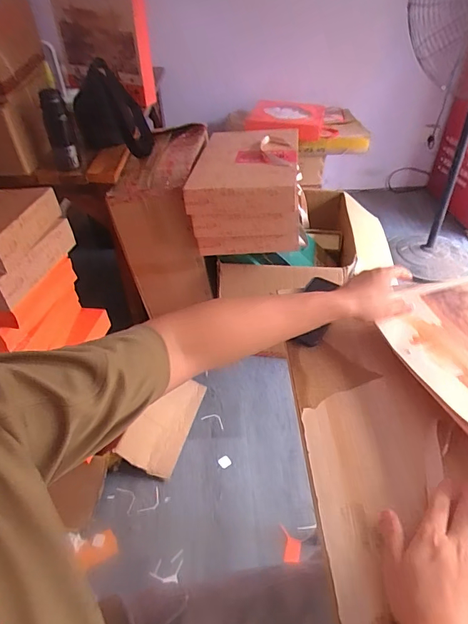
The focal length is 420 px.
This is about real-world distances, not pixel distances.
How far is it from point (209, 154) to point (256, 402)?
0.885 meters

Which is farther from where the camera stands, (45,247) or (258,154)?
(258,154)

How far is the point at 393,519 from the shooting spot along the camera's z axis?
45.8 centimetres

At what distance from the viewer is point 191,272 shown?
4.698 ft

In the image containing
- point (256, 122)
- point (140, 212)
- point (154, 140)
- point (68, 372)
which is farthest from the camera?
point (256, 122)

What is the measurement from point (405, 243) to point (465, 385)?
1909mm

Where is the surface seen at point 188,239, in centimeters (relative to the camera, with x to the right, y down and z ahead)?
(-14.8, -23.5, 135.4)

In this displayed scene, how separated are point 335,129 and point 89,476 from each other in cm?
206.6

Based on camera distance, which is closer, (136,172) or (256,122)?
(136,172)

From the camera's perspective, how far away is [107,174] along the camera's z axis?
1.212 meters

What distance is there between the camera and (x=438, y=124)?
2.435 m

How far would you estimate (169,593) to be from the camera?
1.849ft

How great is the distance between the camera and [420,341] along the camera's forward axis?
0.632 meters

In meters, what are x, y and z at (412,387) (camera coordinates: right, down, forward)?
(0.259, 0.109, 0.608)

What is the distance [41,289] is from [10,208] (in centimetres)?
20.1

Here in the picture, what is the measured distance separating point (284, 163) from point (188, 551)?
118.3 cm

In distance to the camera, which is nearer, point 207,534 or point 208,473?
point 207,534

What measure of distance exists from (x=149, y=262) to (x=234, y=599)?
3.506 ft

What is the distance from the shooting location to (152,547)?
1182mm

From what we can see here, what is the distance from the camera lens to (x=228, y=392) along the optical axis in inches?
62.09

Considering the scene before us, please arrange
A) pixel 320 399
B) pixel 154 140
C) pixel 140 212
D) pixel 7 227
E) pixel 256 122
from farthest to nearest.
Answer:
pixel 256 122 → pixel 154 140 → pixel 140 212 → pixel 7 227 → pixel 320 399

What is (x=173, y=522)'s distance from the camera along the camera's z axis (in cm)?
124.3

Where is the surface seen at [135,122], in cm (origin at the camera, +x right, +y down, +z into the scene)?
(-35.4, -68.2, 150.6)
